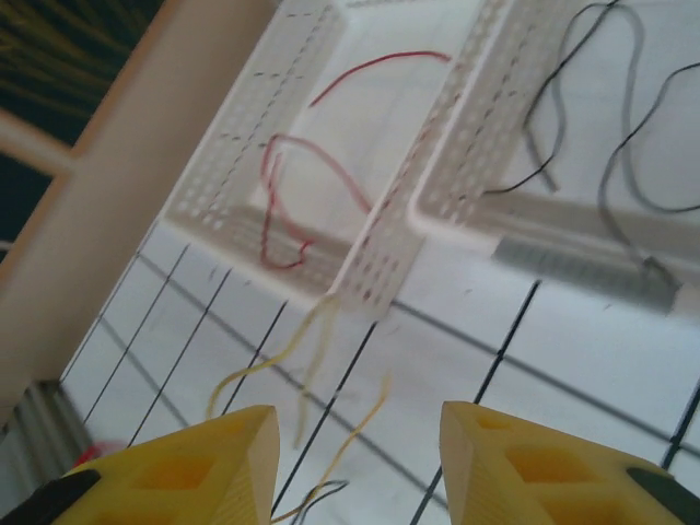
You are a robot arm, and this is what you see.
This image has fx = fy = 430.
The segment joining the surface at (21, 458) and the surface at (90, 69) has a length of 52.1 centimeters.
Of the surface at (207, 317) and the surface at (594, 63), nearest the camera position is the surface at (594, 63).
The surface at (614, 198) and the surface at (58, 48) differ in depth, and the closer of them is the surface at (614, 198).
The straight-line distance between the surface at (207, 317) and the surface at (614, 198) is 38.7 centimeters.
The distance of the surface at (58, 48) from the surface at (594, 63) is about 60.0 centimeters.
